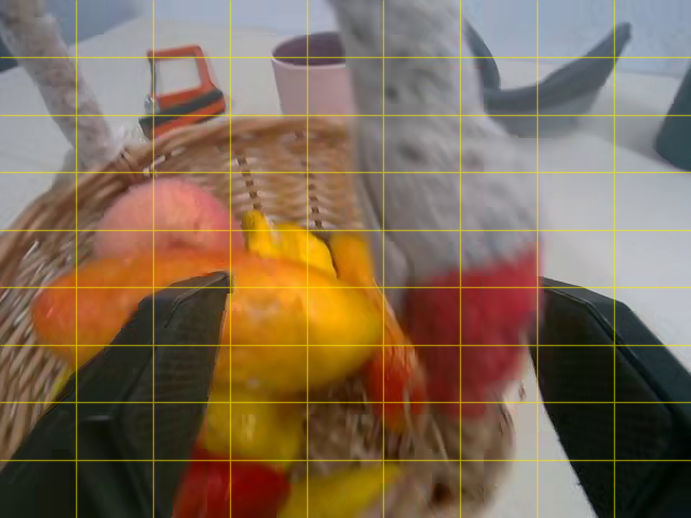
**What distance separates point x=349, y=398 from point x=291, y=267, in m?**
0.073

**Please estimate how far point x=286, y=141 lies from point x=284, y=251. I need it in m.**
0.063

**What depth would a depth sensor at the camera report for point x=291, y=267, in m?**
0.155

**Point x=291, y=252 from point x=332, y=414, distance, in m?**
0.076

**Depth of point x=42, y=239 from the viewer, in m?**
0.184

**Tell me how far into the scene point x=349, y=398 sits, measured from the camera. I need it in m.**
0.191

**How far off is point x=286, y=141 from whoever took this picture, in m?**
0.226

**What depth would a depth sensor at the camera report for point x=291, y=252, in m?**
0.204

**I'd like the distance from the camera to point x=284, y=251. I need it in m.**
0.204

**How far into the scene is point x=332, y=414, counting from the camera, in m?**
0.187

